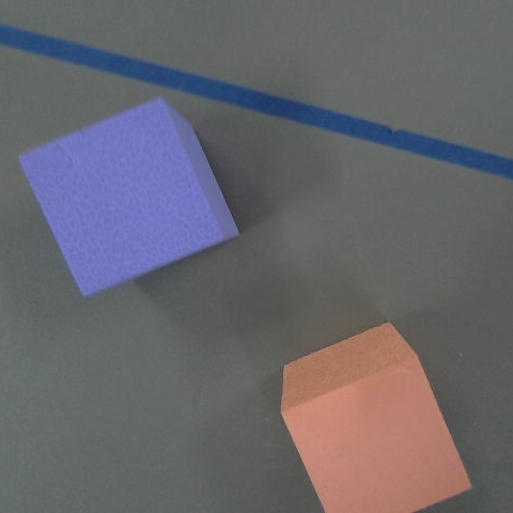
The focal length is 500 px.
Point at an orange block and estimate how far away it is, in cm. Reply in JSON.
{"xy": [361, 414], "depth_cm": 20.0}
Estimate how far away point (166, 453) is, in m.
0.272
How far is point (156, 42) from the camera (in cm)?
25.4
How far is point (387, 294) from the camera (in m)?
0.270
